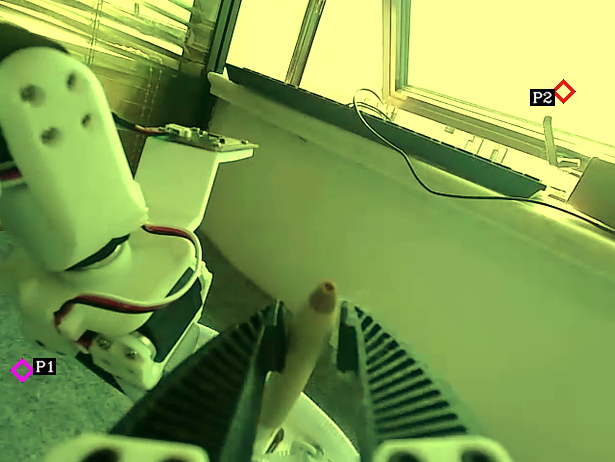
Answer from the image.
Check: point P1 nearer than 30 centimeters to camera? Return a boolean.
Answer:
false
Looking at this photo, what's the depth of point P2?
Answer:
73.2 centimeters
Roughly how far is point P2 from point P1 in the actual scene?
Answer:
84.1 centimeters
